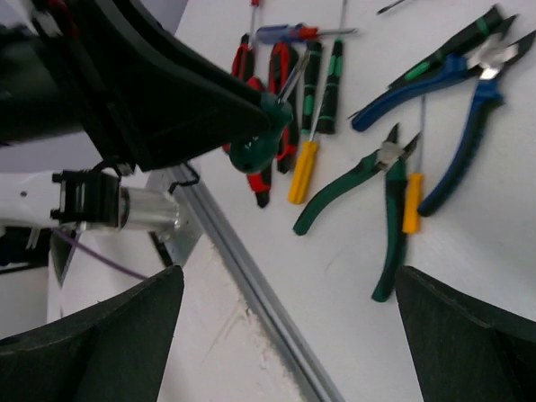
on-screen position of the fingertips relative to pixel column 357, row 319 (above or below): Above.
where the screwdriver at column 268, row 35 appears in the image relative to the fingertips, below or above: Above.
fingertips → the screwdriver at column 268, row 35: 0.369 m.
